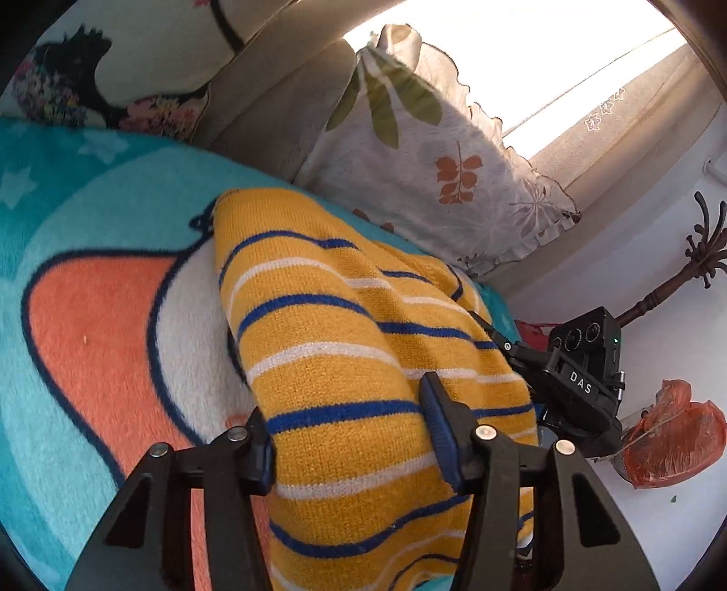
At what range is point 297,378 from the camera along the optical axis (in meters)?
0.084

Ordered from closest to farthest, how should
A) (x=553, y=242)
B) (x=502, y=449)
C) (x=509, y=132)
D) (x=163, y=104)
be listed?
(x=502, y=449) → (x=163, y=104) → (x=509, y=132) → (x=553, y=242)

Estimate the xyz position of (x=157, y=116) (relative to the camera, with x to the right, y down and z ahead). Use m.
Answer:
(-0.198, -0.183, 0.168)

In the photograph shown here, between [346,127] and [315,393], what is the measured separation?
27.5cm

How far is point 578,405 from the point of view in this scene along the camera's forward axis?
14.3cm

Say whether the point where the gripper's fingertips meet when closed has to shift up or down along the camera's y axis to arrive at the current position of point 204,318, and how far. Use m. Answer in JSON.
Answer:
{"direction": "up", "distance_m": 0.026}

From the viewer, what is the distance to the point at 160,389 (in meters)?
0.127

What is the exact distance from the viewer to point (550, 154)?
1.170 ft

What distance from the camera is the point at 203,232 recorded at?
196 mm

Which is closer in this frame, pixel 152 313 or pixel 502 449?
pixel 502 449

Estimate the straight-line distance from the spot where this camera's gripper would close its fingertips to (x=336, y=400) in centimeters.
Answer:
5.1

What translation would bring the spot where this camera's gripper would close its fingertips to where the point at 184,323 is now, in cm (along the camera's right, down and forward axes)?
(-11.6, -2.3, 2.6)

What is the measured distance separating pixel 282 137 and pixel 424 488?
0.363 m

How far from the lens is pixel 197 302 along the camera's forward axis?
17.0 centimetres

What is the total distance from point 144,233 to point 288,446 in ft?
0.621

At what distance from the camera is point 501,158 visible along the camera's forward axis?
0.297 m

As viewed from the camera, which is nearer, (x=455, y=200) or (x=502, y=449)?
(x=502, y=449)

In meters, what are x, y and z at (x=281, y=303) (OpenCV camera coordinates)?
(-0.029, 0.000, 0.099)

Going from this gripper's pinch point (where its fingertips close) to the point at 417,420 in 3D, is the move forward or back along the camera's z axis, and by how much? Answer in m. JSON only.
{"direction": "back", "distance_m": 0.039}

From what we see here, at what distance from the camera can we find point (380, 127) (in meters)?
0.248

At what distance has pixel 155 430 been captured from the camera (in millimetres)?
113

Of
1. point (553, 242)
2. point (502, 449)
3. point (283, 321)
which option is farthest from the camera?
point (553, 242)

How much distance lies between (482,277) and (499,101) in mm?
399

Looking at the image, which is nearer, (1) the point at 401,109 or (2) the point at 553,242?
(1) the point at 401,109

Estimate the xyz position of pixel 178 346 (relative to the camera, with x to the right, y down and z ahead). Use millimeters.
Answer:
(-115, 26, 147)

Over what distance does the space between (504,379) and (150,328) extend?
218 mm

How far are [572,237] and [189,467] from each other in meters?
0.702
